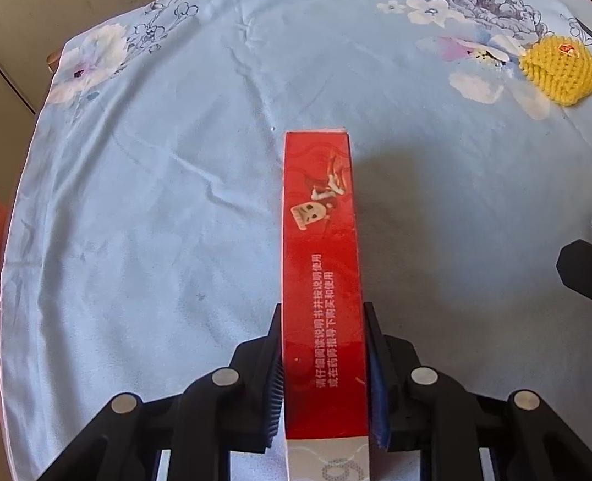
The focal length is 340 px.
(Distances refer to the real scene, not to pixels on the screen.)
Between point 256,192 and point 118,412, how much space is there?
0.382ft

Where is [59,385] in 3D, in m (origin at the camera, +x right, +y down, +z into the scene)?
(-0.121, 0.073, 0.129)

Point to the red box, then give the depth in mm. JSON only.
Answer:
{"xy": [323, 274], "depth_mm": 99}

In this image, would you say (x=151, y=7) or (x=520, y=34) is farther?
(x=151, y=7)

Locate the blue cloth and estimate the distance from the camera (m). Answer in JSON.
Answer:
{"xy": [196, 197], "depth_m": 0.162}

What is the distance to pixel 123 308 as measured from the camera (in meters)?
0.145

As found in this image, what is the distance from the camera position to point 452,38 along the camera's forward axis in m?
0.193

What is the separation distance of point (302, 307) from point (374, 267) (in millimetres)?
55

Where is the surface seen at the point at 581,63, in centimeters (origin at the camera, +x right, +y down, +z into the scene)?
(19.7, -12.4, 14.9)

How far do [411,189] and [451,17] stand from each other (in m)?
0.172

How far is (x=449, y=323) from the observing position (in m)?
0.127

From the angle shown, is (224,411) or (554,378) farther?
(554,378)

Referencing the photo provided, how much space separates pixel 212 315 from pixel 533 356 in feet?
0.465

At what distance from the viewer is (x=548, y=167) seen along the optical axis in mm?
148

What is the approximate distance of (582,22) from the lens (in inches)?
8.28

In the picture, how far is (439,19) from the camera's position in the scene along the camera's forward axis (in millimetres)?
202

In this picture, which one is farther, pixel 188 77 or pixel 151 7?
pixel 151 7

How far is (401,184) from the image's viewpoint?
154mm

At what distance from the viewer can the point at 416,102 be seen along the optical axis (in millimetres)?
172
